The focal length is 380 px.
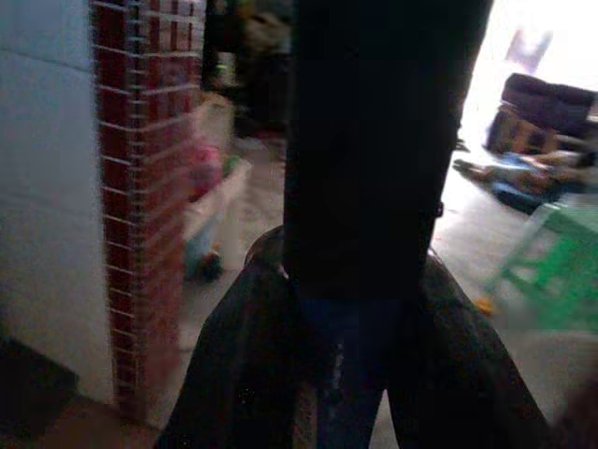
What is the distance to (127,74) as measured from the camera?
1.537 feet

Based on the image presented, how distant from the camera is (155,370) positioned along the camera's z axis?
80.6 centimetres

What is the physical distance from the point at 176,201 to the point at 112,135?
189mm

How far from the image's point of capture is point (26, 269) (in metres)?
0.694

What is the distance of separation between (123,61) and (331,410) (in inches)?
19.66

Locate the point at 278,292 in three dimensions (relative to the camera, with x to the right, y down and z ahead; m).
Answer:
(-0.004, 0.013, 0.066)

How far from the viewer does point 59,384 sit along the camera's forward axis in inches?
32.06

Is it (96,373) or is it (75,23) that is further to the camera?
(96,373)

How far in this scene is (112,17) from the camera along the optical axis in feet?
1.443

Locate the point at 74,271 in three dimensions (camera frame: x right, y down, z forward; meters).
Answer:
(-0.389, 0.090, 0.656)

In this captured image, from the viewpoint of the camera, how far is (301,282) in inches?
2.56

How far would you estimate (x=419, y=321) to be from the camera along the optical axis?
0.066m

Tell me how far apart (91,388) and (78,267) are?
336 mm

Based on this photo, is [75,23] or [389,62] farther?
[75,23]

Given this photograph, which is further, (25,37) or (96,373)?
(96,373)

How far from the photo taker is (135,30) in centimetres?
44.2

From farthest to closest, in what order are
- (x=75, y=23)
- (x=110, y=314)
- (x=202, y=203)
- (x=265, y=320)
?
1. (x=202, y=203)
2. (x=110, y=314)
3. (x=75, y=23)
4. (x=265, y=320)

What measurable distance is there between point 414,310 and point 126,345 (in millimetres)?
759

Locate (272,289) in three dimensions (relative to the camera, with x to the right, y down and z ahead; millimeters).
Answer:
(-5, 12, 66)

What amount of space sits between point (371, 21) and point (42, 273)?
79.3 cm

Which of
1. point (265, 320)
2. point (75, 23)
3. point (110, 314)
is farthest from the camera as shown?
point (110, 314)

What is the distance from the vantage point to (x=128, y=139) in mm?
509

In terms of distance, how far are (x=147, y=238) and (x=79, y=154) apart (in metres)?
0.156
